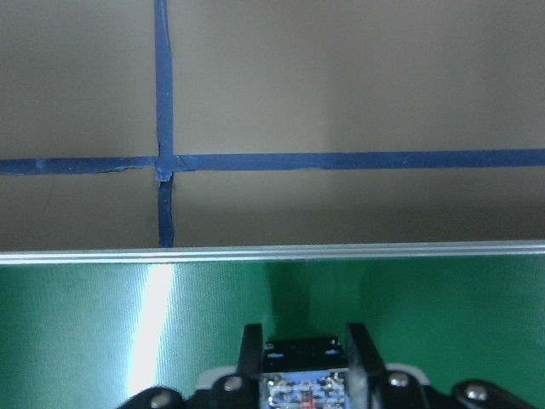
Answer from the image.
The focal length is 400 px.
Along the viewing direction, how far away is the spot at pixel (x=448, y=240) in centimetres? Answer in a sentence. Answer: Along the camera's viewing axis, the spot at pixel (x=448, y=240) is 24 centimetres out.
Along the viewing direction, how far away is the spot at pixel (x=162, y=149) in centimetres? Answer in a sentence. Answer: Along the camera's viewing axis, the spot at pixel (x=162, y=149) is 24 centimetres out.
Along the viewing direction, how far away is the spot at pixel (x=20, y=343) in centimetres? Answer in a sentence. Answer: Along the camera's viewing axis, the spot at pixel (x=20, y=343) is 18 centimetres out.
